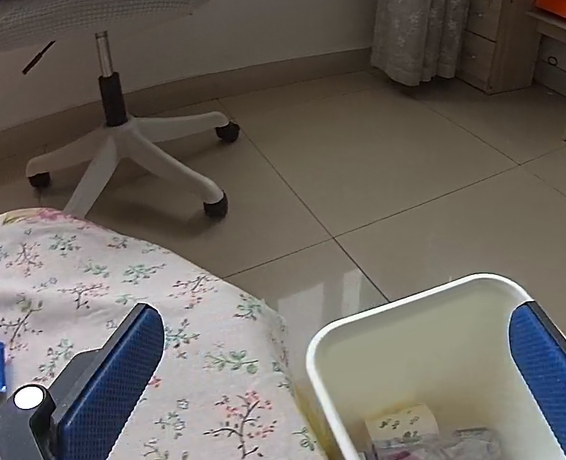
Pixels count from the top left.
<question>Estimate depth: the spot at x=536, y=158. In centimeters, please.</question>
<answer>approx. 103.6 cm</answer>
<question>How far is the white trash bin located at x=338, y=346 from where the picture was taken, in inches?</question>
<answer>approx. 14.3 in</answer>
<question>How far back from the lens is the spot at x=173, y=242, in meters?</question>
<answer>approx. 0.836 m</answer>
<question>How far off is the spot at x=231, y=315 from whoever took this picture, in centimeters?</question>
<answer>approx. 37.8 cm</answer>
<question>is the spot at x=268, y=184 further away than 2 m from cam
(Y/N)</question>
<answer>N</answer>
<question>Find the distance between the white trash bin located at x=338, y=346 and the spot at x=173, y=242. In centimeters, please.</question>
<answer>approx. 54.8 cm</answer>
